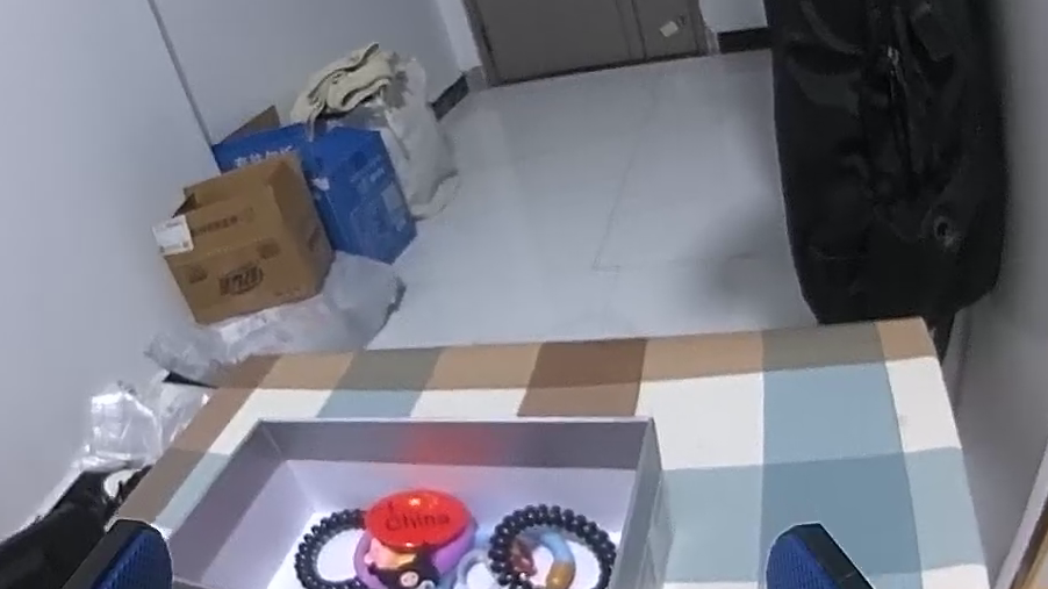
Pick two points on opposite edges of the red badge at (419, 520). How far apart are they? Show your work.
Physical size ~ 4.4 cm
Opposite edges: (365, 520), (472, 520)
Size in pixels = 472 - 365 = 107 px
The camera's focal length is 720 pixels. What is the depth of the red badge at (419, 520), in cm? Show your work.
Distance = focal length * physical size / size in pixels = 720 * 4.4 / 107 = 29.6 cm
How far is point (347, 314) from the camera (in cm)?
125.7
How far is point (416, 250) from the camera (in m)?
1.593
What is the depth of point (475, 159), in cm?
199.4
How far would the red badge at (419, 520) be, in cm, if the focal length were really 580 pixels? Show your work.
Distance = focal length * physical size / size in pixels = 580 * 4.4 / 107 = 23.9 cm
